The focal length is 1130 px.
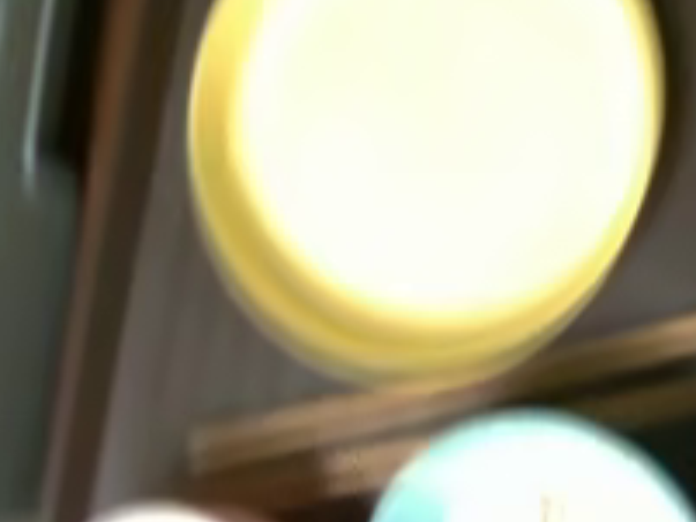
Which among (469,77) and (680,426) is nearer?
(680,426)

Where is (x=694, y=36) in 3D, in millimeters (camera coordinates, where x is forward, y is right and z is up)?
(373, 120, 77)

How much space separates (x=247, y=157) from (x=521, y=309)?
12.8 centimetres

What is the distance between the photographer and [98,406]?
49.7cm

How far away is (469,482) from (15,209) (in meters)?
0.215

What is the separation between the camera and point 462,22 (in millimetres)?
412

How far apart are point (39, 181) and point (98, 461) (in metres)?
0.120

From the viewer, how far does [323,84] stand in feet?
1.445

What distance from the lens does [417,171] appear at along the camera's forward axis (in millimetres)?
424

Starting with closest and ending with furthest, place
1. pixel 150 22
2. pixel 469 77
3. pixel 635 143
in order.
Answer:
pixel 635 143 → pixel 469 77 → pixel 150 22

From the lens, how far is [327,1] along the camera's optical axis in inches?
17.22

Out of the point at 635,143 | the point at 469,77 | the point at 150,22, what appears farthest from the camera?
the point at 150,22

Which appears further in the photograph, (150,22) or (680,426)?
(150,22)

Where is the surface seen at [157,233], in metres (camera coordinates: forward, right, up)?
(0.482, -0.078, 0.013)

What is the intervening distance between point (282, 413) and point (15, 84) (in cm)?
16.8

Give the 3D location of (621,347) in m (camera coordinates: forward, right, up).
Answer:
(0.390, 0.096, -0.030)

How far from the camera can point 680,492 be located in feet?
1.254

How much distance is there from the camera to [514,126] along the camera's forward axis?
0.404 m

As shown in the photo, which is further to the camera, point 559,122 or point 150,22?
point 150,22

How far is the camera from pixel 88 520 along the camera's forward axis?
0.501 meters

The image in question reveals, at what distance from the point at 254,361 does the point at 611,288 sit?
0.489ft

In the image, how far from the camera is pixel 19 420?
1.633 ft

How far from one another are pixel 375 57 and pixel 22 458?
22.9 centimetres
